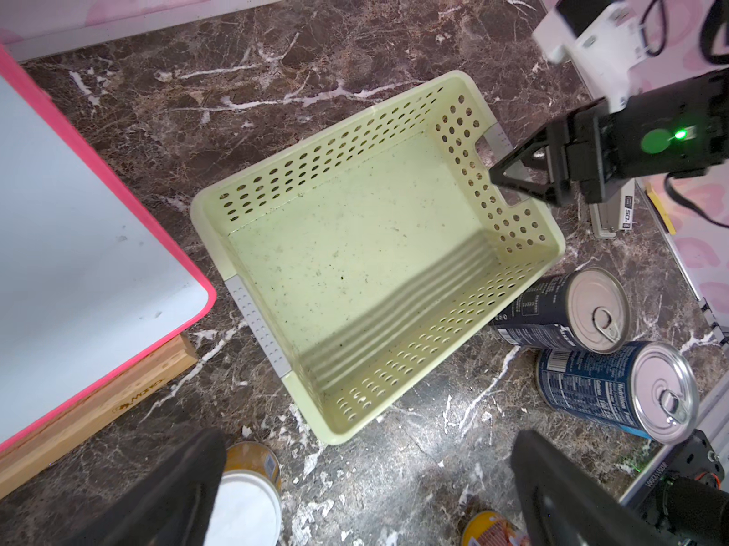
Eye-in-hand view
Q1. Measure the straight-line distance from the spot at (700,363) to the spot at (361,328). Measure in cm. Return JSON.
A1. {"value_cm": 52.7}

Q2. Tell me the distance from the viewpoint to the pale green basket near (356,265). Measure in cm. Return JSON.
A2. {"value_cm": 33.9}

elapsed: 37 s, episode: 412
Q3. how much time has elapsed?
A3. 37 seconds have elapsed.

Q4. Seen from the camera, which is farther off, the spot at (155,504) or the spot at (107,22)? Return JSON.
A4. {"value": "spot at (107,22)"}

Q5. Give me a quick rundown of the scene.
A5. An empty pale green plastic basket sits on a dark marble-patterned surface, with a black robot gripper at its upper right end. Dark blue cans lie on their sides to the right, and a white board with a pink-red edge is on the left next to a strip of wood. A jar with a white lid and part of an orange-yellow container show near the bottom.

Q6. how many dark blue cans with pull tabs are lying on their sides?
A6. Two cans

Q7. From where this photo was taken, how far away is the spot at (545,286) (cm)? Return JSON.
A7. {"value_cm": 30.5}

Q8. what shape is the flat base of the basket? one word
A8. Rectangular

